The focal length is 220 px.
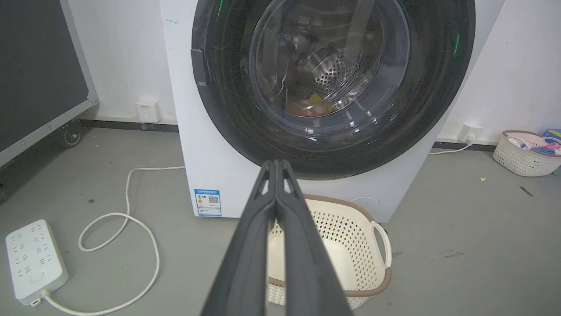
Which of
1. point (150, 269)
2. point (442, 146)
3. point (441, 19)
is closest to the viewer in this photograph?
point (441, 19)

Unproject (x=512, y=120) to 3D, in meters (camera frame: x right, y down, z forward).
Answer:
(1.276, -0.180, 1.110)

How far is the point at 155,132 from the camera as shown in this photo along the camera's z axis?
1.112m

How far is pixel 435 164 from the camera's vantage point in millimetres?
1059

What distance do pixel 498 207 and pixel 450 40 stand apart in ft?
2.847

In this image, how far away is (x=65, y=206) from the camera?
687 millimetres

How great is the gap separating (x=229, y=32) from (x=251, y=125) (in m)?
0.180

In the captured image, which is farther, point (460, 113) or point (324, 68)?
point (460, 113)

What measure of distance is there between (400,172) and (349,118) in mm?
223

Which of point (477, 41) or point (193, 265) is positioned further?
point (193, 265)

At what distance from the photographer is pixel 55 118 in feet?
2.651

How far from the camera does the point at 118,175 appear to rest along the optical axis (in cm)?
82.9

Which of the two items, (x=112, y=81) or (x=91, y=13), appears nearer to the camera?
(x=91, y=13)

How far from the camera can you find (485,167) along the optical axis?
3.495 feet

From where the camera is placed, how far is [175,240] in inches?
24.37

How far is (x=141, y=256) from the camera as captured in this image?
0.571 m

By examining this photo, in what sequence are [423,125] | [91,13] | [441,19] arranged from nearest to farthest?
[441,19], [423,125], [91,13]

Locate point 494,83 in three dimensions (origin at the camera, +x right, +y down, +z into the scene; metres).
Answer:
(1.056, -0.343, 1.001)

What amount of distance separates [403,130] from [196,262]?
608 mm

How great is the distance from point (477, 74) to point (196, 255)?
4.601 ft

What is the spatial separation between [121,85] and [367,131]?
1.118m

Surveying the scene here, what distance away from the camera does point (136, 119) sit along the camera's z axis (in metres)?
1.095

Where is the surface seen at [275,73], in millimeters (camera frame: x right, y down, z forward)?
(-9, -168, 454)
